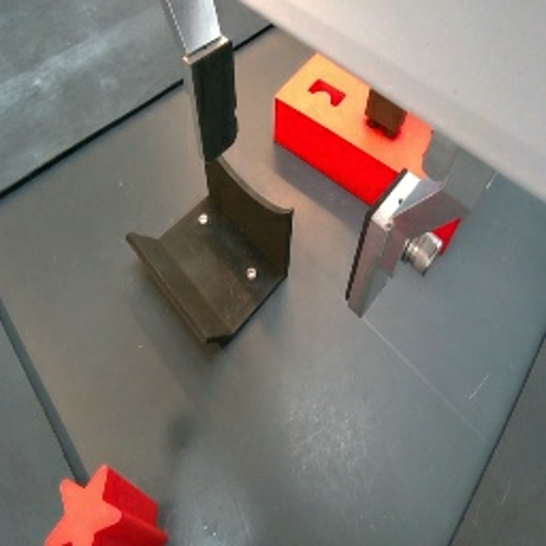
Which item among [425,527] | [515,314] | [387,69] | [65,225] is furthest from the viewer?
[65,225]

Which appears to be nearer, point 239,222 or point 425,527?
point 425,527

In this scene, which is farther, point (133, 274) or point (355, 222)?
point (355, 222)

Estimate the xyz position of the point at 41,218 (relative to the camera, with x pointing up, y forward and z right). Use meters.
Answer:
(0.046, 0.374, -0.256)

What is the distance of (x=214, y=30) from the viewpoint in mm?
141

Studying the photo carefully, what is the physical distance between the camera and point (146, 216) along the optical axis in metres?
0.377

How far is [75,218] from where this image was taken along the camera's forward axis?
375mm

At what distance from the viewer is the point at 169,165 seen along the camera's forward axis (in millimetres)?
413

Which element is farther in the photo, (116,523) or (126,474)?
(126,474)

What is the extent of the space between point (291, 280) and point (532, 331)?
236mm

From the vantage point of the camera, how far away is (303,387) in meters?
0.294

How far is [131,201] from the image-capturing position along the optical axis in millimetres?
387

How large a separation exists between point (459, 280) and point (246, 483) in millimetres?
260

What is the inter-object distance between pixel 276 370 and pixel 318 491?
82mm

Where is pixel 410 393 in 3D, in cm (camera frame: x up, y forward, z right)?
(-8.0, 29.2, 12.7)

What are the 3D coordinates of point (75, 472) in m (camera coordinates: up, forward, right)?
(-0.119, 0.261, -0.152)

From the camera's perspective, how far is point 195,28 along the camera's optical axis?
0.136m

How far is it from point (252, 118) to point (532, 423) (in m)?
0.390

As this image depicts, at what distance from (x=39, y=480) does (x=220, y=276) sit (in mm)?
188

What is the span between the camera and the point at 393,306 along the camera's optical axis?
0.330 meters

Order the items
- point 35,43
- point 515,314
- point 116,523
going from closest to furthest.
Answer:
point 116,523 → point 515,314 → point 35,43

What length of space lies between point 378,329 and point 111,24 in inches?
17.39

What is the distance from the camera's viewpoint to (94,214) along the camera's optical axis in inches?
14.89
